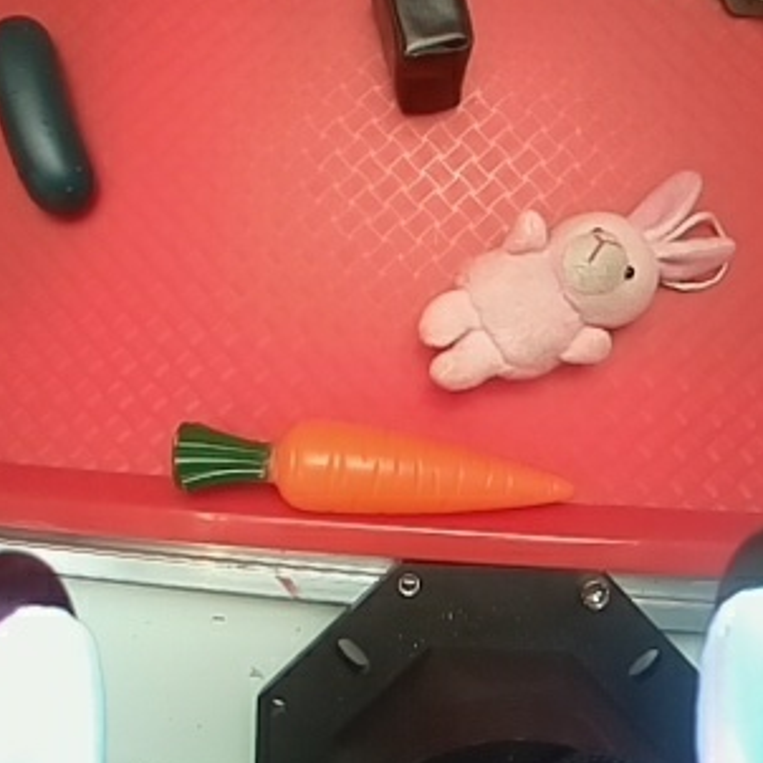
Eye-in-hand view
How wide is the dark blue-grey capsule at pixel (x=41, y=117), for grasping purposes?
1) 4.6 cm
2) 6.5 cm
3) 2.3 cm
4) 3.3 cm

3

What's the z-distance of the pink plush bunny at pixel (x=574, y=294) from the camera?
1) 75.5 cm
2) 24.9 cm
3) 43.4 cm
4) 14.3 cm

2

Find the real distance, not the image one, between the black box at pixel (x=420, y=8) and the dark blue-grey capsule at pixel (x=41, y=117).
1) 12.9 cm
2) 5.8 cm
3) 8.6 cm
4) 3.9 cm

1

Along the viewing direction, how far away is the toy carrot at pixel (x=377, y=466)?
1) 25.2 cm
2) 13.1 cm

1

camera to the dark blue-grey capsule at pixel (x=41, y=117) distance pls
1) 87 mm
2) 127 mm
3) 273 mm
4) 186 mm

3

